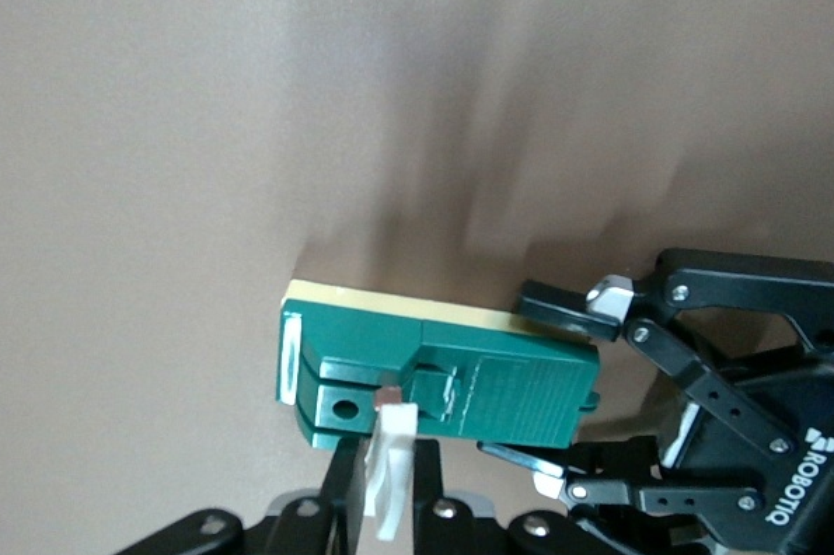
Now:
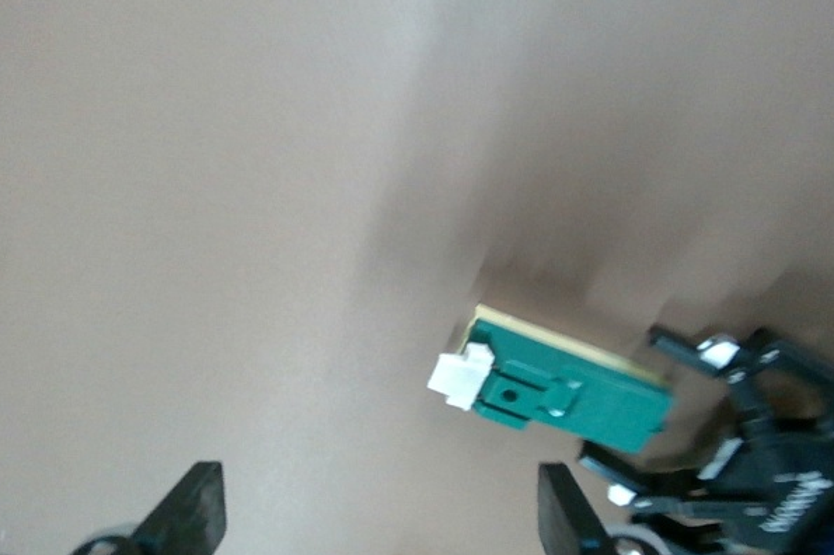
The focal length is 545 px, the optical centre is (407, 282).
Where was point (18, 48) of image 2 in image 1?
out of view
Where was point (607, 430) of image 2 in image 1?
[519, 423]
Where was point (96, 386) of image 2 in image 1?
out of view
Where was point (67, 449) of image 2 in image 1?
out of view
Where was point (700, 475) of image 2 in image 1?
[663, 458]
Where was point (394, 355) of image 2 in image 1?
[205, 377]
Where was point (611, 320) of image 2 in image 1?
[491, 261]
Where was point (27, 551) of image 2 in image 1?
out of view
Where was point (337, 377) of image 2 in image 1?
[140, 425]
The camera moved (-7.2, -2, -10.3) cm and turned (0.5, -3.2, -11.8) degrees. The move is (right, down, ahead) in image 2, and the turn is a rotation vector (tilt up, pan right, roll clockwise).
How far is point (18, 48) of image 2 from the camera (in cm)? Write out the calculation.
Match in image 1: out of view, so can't triangulate
Depth ≈ 29.5 cm
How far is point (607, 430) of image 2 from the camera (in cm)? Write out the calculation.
Match in image 1: (519, 423)
Lens distortion: small
Corrected for the turn = (519, 423) rotated by (-0.5, 3.2, 11.8) degrees = (519, 453)
Disparity in x = 519 − 607 = -88 px
Pixels from centre = 519 − 407 = 112 px
Depth = (focal length × move right − pixels from centre × move ahead) ÷ disparity = (545 × (-7.2) − 112 × (-10.3)) ÷ (-88) = (-3924 − (-1153.6)) ÷ (-88) = -2770.4 ÷ (-88) = 31.5 cm
